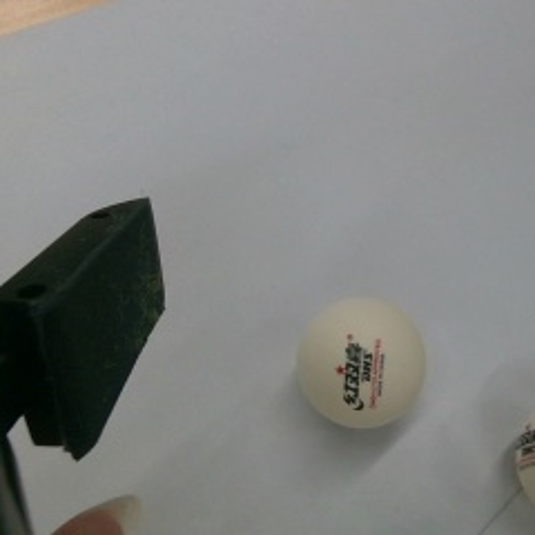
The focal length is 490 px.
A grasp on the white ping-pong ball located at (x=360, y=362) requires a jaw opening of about 3.7 cm.
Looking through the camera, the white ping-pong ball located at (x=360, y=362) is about 13.2 cm away.
